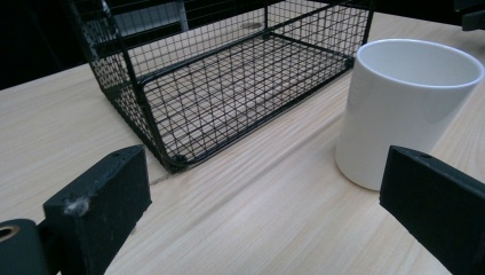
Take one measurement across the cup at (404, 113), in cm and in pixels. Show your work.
Actual size ≈ 6.9 cm
Edge pixels: (352, 74), (438, 138)
Size in pixels = sqrt((438 - 352)^2 + (138 - 74)^2) = 107 px
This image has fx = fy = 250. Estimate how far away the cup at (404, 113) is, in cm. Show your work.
Depth = focal length * actual size / size in pixels = 250 * 6.9 / 107 = 16.1 cm
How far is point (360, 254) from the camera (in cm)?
16.7
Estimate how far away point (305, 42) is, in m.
0.439
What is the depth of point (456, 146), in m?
0.240
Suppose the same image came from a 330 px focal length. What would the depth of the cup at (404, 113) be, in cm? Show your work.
Depth = focal length * actual size / size in pixels = 330 * 6.9 / 107 = 21.3 cm
